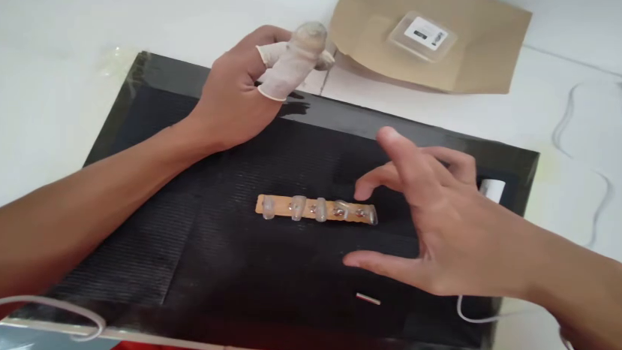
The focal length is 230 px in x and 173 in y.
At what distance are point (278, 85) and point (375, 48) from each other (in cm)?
18.4

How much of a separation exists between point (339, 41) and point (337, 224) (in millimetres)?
254

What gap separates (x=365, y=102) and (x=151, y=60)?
21.8 centimetres

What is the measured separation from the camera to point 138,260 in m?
0.192

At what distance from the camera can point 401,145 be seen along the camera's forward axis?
0.128 metres

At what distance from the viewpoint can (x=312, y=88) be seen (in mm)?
245

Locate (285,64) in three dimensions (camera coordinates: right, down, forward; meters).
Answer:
(-0.015, -0.085, 0.136)

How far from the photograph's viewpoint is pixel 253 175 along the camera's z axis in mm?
223

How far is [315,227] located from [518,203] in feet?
0.790

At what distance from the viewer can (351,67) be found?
0.825 feet

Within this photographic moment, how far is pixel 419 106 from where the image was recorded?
0.264 metres

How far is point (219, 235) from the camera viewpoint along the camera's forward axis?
209 millimetres

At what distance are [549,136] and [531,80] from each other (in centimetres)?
8.9

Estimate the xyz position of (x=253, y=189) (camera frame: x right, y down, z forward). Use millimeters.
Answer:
(-55, 19, 221)

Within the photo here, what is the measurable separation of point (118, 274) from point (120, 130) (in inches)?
6.72

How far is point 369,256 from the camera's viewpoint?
6.59 inches

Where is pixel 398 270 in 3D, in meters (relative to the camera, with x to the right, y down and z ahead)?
(0.058, 0.084, 0.158)

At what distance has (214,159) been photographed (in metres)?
0.217
